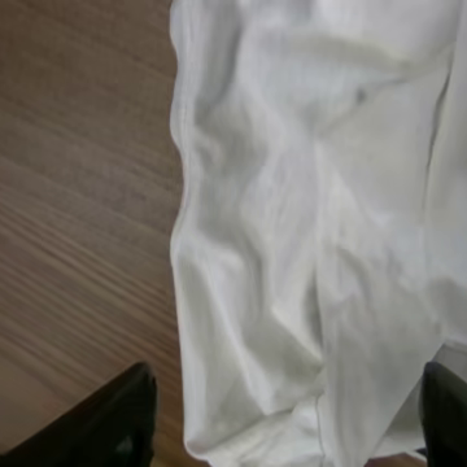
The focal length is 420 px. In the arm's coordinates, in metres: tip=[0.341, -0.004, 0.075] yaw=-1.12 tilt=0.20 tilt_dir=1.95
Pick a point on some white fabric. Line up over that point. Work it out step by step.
White fabric: pixel (441, 148)
Going straight down, the gripper lands at: (332, 230)
Error right in the image ≈ 0.037 m
Error up in the image ≈ 0.035 m
Image right, in the arm's axes = (cos(yaw), sin(yaw)) = (cos(-1.12), sin(-1.12)) = (0.436, -0.900)
Image up, in the arm's axes = (-sin(yaw), cos(yaw)) = (0.900, 0.436)
Move = error right * image right + error up * image up = 0.037 * (0.436, -0.900) + 0.035 * (0.900, 0.436) = (0.048, -0.018) m
Goal = tip + move = (0.341, -0.004) + (0.048, -0.018) = (0.389, -0.022) m
Length of the move = sqrt(0.048^2 + (-0.018)^2) = 0.051 m
Already lined up (within 0.02 m)? 0.051 >= 0.02, so no
